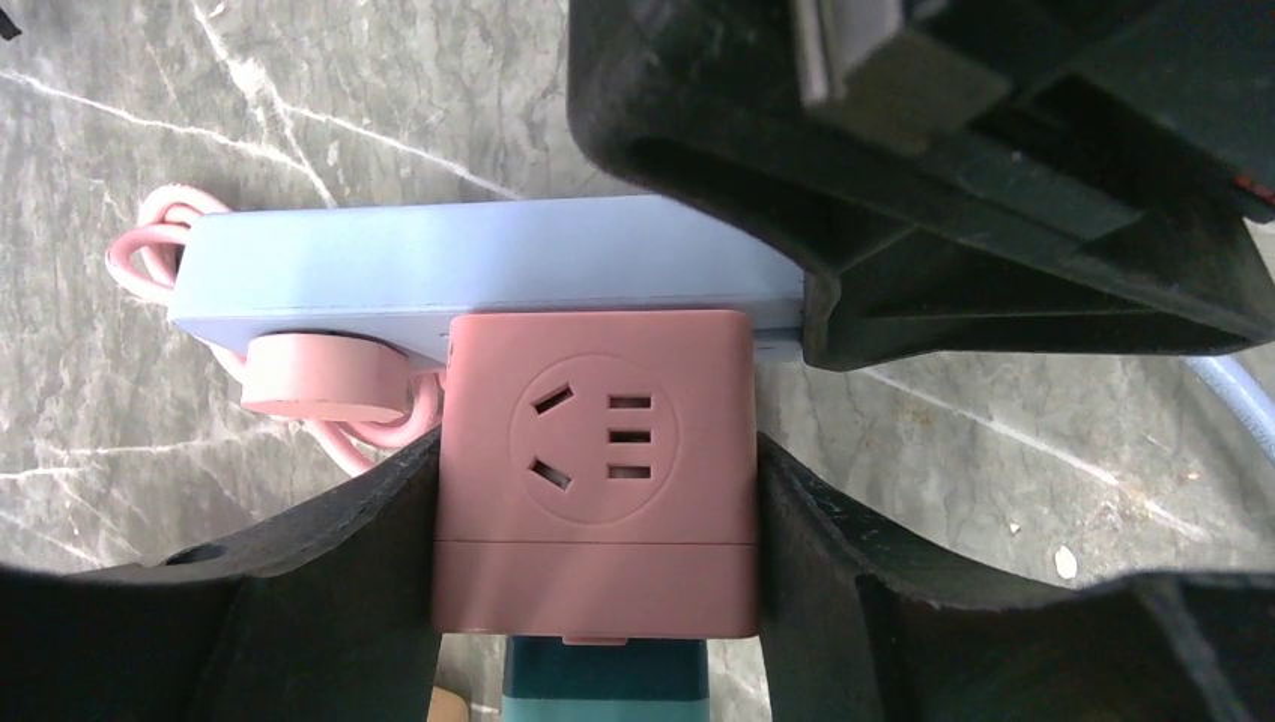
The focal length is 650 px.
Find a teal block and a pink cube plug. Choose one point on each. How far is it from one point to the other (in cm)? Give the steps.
Teal block: pixel (602, 685), depth ~ 12.1 cm
Pink cube plug: pixel (594, 453), depth ~ 11.7 cm
Gap across the image ~ 4.4 cm
Depth gap = 12.1 - 11.7 = 0.4 cm
Distance = sqrt(gap across the image**2 + depth gap**2) = sqrt(4.4**2 + 0.4**2) = 4.4 cm
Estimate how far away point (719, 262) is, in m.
0.132
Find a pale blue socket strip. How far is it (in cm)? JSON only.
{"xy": [453, 263], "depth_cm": 13.6}
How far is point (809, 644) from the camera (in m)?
0.093
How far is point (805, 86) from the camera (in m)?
0.040
